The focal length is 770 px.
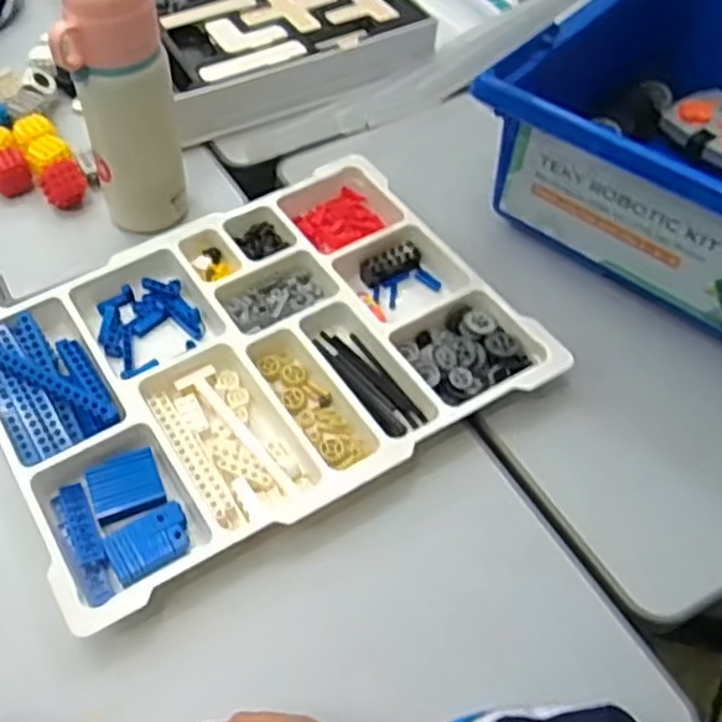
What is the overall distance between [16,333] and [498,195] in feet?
1.296

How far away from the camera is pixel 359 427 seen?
0.531m

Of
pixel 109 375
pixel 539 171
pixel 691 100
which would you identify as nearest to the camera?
pixel 109 375

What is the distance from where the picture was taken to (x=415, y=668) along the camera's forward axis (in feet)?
1.587

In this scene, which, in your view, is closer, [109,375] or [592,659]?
[592,659]

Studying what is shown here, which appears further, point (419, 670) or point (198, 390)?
point (198, 390)

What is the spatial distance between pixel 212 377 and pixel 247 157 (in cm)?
25.9

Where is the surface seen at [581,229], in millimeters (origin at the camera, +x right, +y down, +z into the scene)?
(163, -99, 623)

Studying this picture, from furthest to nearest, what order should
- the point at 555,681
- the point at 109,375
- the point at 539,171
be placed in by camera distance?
the point at 539,171 → the point at 109,375 → the point at 555,681

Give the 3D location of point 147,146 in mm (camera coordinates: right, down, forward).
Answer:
(-172, -172, 602)

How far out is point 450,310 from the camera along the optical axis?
59.4 centimetres

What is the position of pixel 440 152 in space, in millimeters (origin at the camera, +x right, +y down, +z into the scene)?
(62, -174, 670)

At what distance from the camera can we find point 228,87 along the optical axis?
0.706 metres

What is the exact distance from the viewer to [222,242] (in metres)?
0.614

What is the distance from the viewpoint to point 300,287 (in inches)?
23.76

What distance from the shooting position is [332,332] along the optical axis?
0.588 m

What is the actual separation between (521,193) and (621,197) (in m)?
0.077

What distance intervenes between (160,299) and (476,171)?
0.917ft

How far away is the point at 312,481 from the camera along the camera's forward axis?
509mm

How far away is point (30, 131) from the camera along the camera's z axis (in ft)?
2.237

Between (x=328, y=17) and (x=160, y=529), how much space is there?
21.73 inches

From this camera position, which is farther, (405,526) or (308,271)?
(308,271)

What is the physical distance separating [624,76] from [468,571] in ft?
1.738
